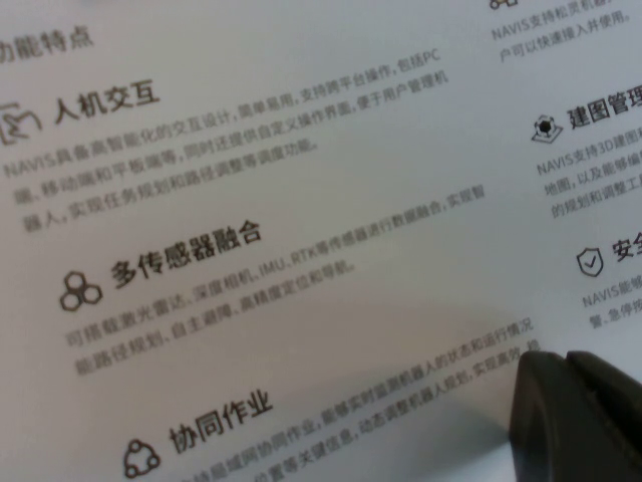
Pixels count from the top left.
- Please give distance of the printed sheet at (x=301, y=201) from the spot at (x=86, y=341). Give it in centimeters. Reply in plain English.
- The segment joining the printed sheet at (x=301, y=201) and the spot at (x=86, y=341) has a length of 4.7 centimeters.
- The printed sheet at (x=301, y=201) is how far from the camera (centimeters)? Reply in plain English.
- The depth of the printed sheet at (x=301, y=201) is 11.9 centimeters.
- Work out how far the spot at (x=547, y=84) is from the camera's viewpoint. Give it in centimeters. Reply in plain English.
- From the viewpoint of this photo, the spot at (x=547, y=84) is 13.6 centimeters away.
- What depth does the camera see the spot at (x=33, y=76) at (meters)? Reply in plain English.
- The camera sees the spot at (x=33, y=76) at a depth of 0.110 meters.
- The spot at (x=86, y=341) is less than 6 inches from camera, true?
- Yes
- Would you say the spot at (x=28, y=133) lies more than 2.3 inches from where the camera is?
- Yes
